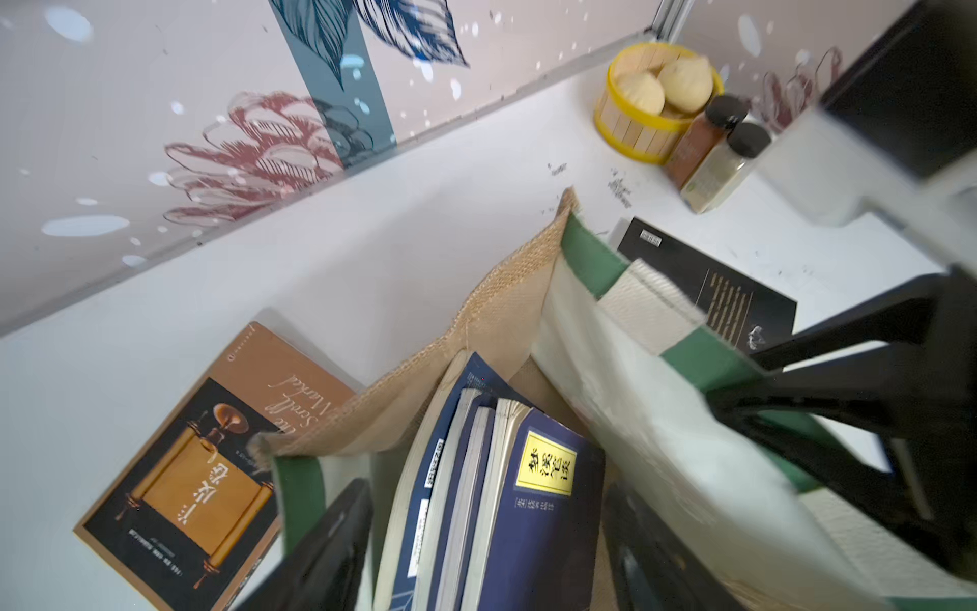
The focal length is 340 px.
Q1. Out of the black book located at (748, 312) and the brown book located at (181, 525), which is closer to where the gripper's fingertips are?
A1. brown book

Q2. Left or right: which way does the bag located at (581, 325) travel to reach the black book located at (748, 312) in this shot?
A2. right

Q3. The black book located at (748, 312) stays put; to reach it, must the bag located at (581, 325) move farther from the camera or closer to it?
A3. farther

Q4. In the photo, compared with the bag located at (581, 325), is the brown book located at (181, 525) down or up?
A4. down

